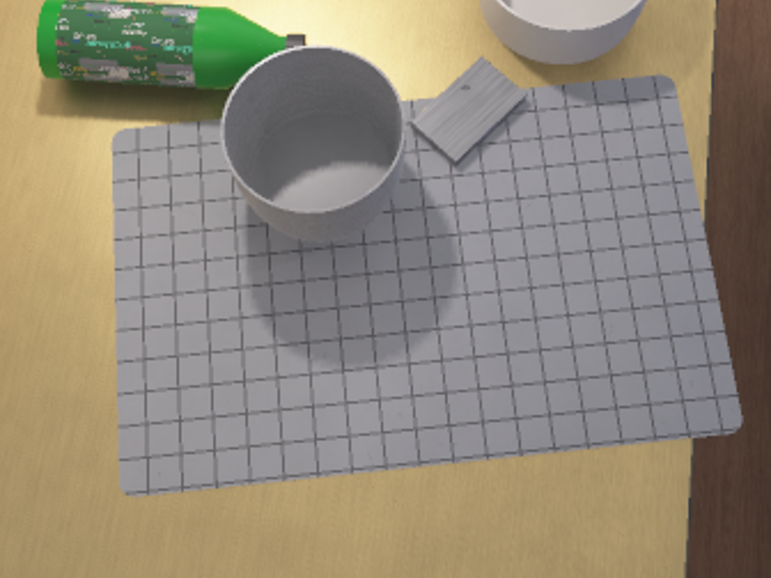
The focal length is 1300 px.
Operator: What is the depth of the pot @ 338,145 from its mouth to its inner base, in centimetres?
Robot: 8.9
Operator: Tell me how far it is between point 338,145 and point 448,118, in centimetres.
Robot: 8.8
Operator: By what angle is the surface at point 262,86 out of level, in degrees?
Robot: 87
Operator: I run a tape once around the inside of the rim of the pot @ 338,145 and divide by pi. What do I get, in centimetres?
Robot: 12.6
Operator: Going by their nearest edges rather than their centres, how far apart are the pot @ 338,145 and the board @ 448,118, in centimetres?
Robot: 2.3
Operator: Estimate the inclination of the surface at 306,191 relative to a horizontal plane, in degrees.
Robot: 0
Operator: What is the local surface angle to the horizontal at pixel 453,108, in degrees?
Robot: 0
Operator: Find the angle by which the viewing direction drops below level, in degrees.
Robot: 72
